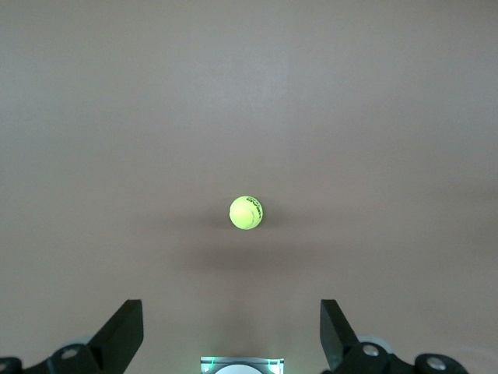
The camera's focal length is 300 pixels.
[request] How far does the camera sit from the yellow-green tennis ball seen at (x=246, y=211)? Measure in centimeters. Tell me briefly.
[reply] The z-distance from the camera to the yellow-green tennis ball seen at (x=246, y=211) is 58.1 cm.
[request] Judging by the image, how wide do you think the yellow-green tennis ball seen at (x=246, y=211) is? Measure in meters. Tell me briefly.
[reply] The real-world width of the yellow-green tennis ball seen at (x=246, y=211) is close to 0.067 m.
